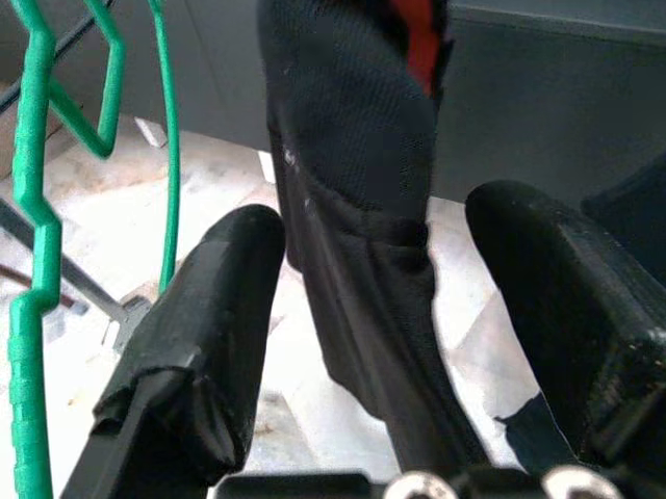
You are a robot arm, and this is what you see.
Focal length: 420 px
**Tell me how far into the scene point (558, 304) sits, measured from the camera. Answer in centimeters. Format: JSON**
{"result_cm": 6.8}

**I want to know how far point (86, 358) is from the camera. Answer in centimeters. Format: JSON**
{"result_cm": 91.6}

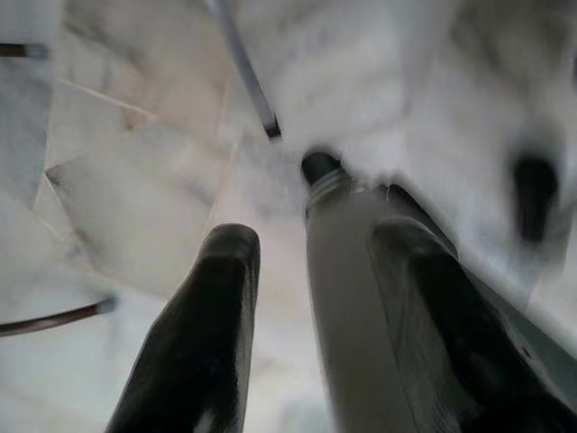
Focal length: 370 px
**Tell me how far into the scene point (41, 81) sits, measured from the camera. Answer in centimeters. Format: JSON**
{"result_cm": 65.0}

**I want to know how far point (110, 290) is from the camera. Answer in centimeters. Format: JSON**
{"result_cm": 68.5}

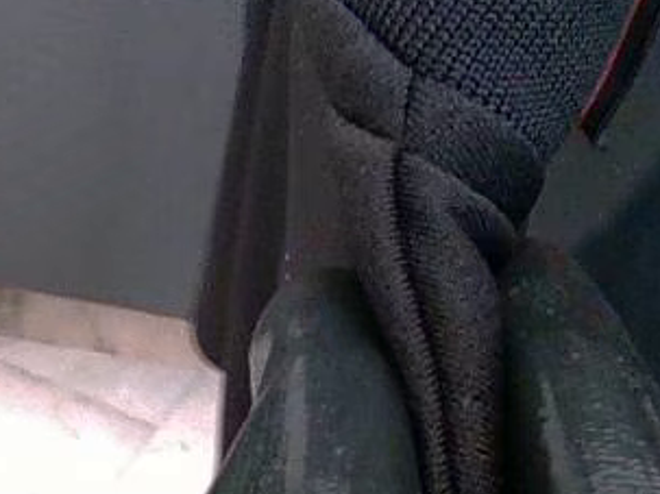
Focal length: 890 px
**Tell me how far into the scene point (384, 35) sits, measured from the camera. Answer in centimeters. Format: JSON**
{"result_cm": 8.6}

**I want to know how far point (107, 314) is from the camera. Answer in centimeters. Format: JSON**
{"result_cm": 113.6}

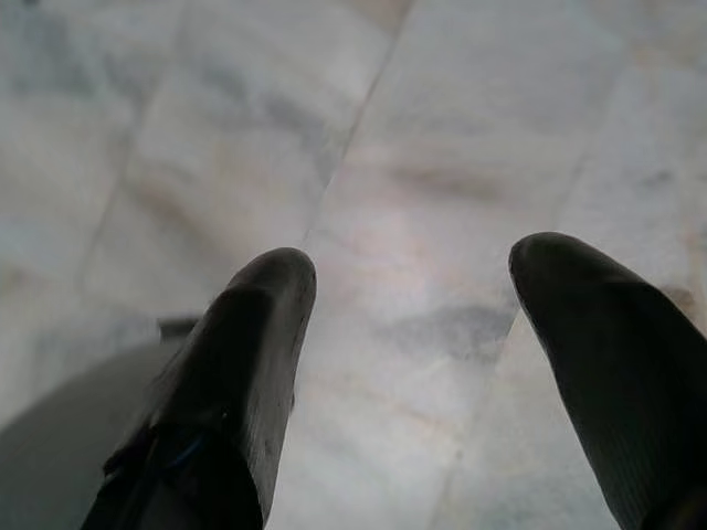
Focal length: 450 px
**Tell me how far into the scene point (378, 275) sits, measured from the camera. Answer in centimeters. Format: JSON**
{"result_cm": 66.1}

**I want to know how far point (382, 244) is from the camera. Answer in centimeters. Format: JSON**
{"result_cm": 66.1}

